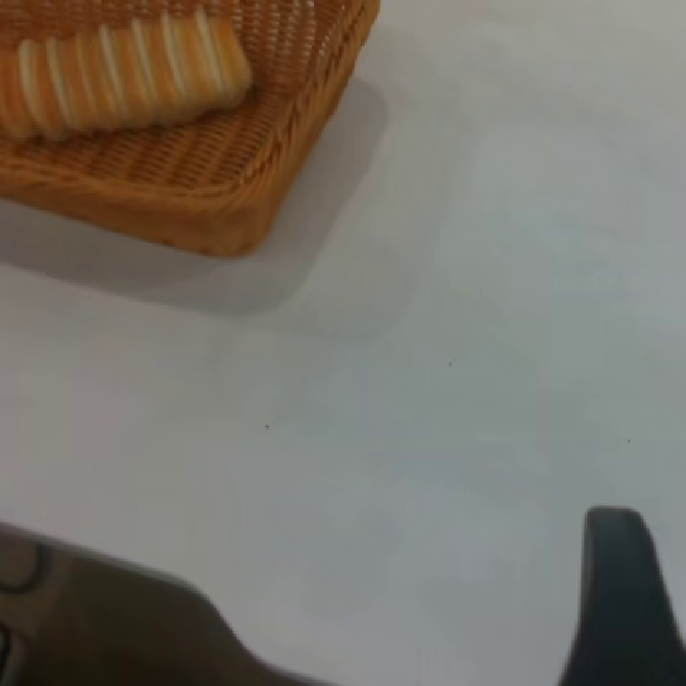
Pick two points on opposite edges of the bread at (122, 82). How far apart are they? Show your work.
Physical size ≈ 5.6 cm
Opposite edges: (112, 29), (131, 127)
Apparent size = √((131 − 112)² + (127 − 29)²) = 100 px
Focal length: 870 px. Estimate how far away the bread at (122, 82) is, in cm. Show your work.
Distance = focal length × physical size ÷ apparent size = 870 × 5.6 ÷ 100 = 48.7 cm
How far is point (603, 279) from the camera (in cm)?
51.8
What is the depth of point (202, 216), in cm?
43.4
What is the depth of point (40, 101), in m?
0.50
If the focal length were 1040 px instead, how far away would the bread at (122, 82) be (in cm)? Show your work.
Distance = focal length × physical size ÷ apparent size = 1040 × 5.6 ÷ 100 = 58.2 cm
